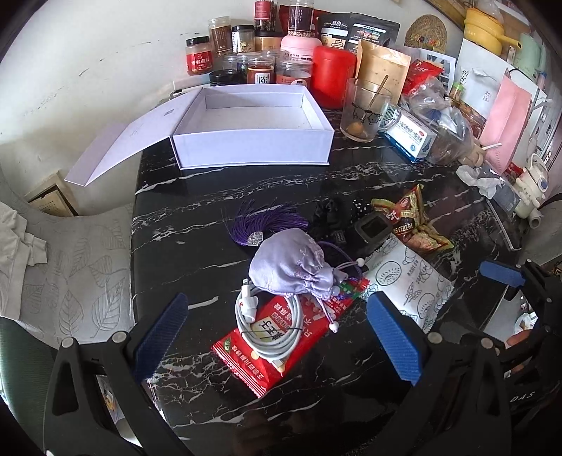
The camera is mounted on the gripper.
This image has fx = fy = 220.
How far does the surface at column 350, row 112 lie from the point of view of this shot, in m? 0.335 m
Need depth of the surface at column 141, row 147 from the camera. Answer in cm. 25.7 cm
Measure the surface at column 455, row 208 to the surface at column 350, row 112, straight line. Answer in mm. 259 mm
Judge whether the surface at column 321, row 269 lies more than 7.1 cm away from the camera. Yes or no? Yes
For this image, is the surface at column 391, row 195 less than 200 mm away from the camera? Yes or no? No
